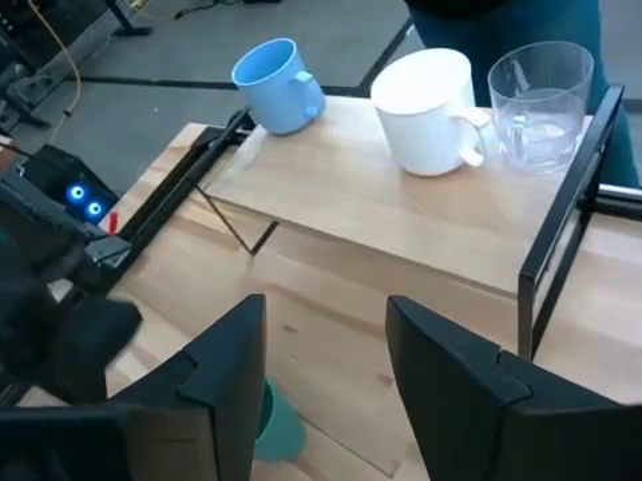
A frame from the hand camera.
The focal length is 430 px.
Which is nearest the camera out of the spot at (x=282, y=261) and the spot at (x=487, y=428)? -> the spot at (x=487, y=428)
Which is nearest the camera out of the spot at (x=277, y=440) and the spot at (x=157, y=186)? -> the spot at (x=277, y=440)
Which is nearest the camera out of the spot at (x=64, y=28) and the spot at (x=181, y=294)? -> the spot at (x=181, y=294)
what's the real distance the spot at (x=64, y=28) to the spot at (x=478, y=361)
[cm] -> ~542.1 cm
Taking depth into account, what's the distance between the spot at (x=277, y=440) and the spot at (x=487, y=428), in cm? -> ~39.4 cm
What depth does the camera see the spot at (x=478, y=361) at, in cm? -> ~7.4 cm
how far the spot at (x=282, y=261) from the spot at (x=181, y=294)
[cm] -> ~17.9 cm
